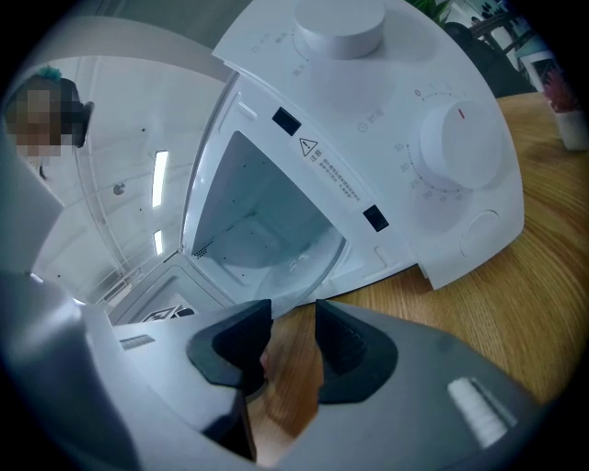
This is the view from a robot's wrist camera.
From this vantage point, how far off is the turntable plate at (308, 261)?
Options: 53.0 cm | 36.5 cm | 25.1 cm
25.1 cm
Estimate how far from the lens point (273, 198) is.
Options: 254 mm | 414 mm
414 mm
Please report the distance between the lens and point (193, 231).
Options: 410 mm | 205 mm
205 mm
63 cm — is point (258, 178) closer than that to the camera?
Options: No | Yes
Yes
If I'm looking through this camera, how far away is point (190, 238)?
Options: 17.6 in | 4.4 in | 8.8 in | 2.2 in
8.8 in
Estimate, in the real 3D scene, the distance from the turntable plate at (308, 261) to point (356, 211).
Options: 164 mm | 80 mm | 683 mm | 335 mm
164 mm
